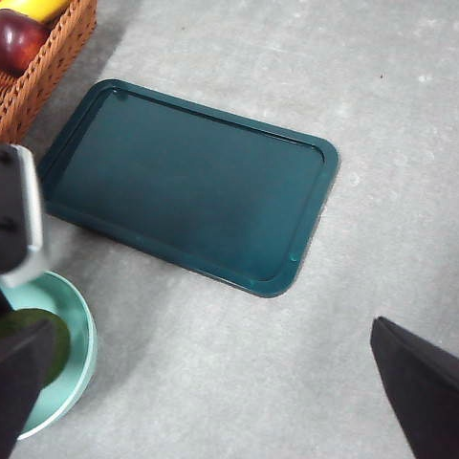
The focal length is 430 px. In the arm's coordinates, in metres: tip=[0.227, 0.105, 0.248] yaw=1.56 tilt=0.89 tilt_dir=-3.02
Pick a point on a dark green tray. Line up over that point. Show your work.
Dark green tray: at (185, 181)
Going straight down, the gripper lands at: (257, 417)
Offset right in the picture ≈ -0.060 m
Offset up in the picture ≈ 0.205 m
Picture right, in the arm's axes = (cos(yaw), sin(yaw)) = (cos(1.56), sin(1.56)) = (0.011, 1.000)
Picture up, in the arm's axes = (-sin(yaw), cos(yaw)) = (-1.000, 0.011)
Move = offset right × picture right + offset up × picture up = -0.060 × (0.011, 1.000) + 0.205 × (-1.000, 0.011) = (-0.206, -0.058) m
Target = tip + move = (0.227, 0.105) + (-0.206, -0.058) = (0.021, 0.047) m
Distance to move = √((-0.206)² + (-0.058)²) = 0.214 m
Lined up before the move (within 0.02 m)? 0.214 ≥ 0.02, so no
